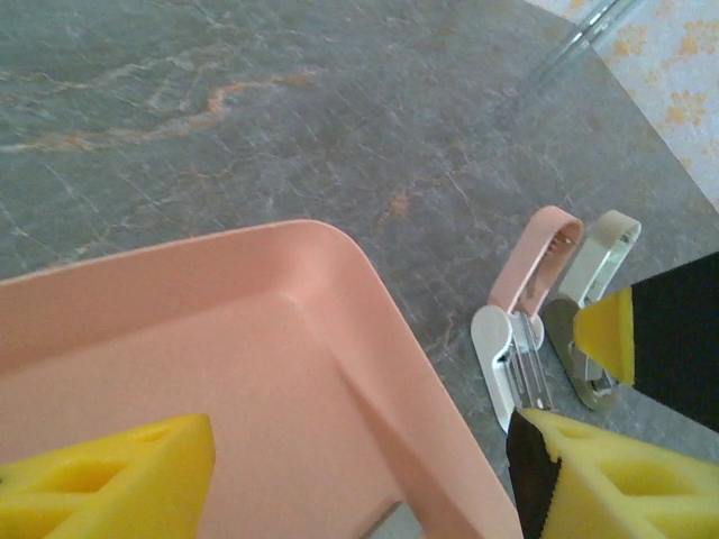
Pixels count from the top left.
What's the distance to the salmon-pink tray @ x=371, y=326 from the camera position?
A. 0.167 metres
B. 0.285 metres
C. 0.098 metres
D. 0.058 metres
A

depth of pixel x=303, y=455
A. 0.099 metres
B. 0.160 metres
B

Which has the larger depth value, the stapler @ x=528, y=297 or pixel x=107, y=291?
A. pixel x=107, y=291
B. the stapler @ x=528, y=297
B

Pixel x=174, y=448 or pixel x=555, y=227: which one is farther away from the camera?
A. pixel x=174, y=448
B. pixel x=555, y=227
B

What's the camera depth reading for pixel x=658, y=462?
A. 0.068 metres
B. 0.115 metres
A

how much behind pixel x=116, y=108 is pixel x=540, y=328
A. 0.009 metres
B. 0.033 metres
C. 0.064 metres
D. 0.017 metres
B

